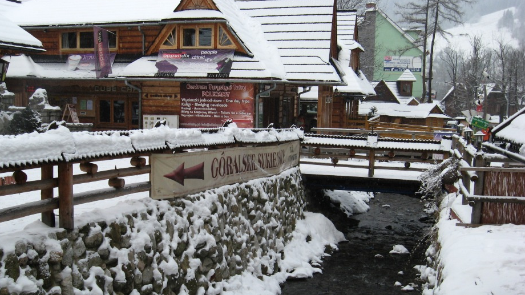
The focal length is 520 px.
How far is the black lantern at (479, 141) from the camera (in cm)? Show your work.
Opposite edges: (483, 131), (477, 149)
Real size: about 35.6 cm
Size in pixels = sqrt((483 - 477)^2 + (149 - 131)^2) = 19 px
Depth = focal length * real size / size in pixels = 520 * 35.6 / 19 = 974.3 cm
